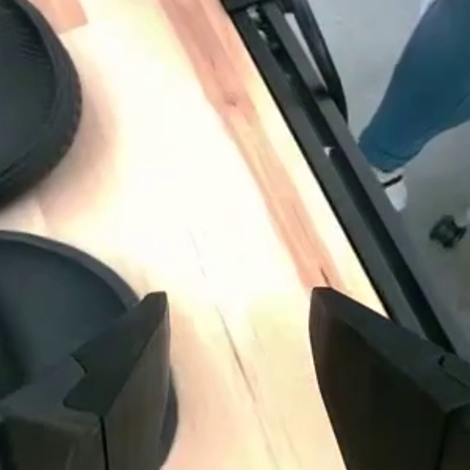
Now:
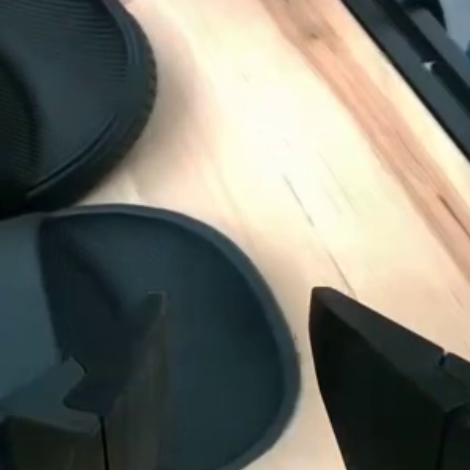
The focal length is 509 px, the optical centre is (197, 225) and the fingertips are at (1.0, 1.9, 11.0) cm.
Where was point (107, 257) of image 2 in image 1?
[5, 286]
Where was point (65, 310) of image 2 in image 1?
out of view
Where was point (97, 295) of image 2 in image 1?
out of view
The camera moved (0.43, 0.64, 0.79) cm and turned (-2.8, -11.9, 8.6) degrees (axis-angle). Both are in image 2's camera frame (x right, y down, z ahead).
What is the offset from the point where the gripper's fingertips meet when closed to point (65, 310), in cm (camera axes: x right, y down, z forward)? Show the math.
Match in image 1: out of view, so can't triangulate
Estimated depth ≈ 13.7 cm
Right of the camera = (x - centre x) * depth / focal length = (65 - 197) * 13.7 / 509 = -3.6 cm
Down from the camera = (y - centre y) * depth / focal length = (310 - 225) * 13.7 / 509 = 2.3 cm
From the fingertips = (right, down, depth) - fingertips = (-3.6, 2.3, 13.7) - (1.0, 1.9, 11.0) = (-4.6, 0.4, 2.7) cm
Would the fingertips close on that exact spot? no
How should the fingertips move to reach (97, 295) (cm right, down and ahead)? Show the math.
Match in image 1: out of view, so can't triangulate
Estimated depth ≈ 15.1 cm
Right of the camera = (x - centre x) * depth / focal length = (97 - 197) * 15.1 / 509 = -3.0 cm
Down from the camera = (y - centre y) * depth / focal length = (295 - 225) * 15.1 / 509 = 2.1 cm
From the fingertips = (right, down, depth) - fingertips = (-3.0, 2.1, 15.1) - (1.0, 1.9, 11.0) = (-4.0, 0.2, 4.1) cm
Would the fingertips close on that exact spot? no
